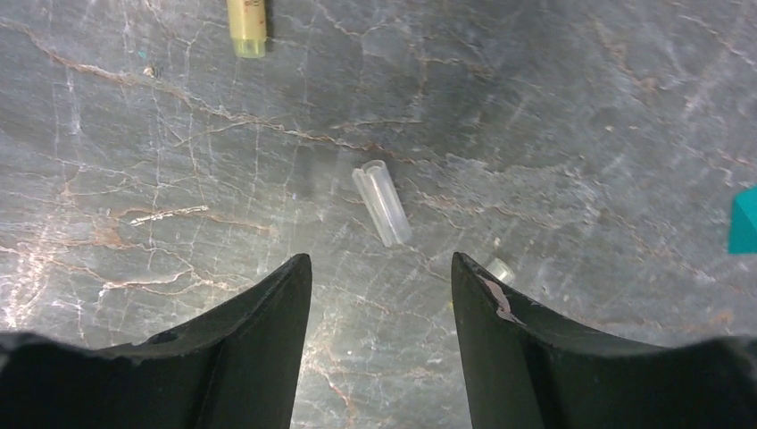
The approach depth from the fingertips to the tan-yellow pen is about 4.2 cm.
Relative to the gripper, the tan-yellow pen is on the left.
